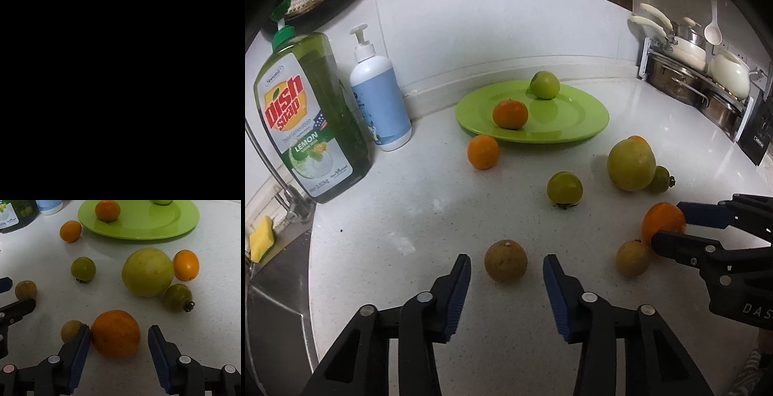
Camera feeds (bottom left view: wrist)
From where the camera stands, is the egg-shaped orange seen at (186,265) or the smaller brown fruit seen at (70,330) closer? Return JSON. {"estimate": "smaller brown fruit"}
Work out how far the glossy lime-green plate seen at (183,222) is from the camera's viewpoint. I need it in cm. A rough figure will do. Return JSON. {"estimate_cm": 22}
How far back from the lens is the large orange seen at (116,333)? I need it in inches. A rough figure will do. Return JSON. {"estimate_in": 4}
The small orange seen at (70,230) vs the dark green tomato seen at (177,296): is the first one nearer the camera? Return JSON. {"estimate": false}
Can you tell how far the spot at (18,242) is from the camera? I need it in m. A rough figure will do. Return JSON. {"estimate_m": 0.26}
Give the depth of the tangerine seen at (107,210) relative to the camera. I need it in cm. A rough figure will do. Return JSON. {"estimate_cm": 22}
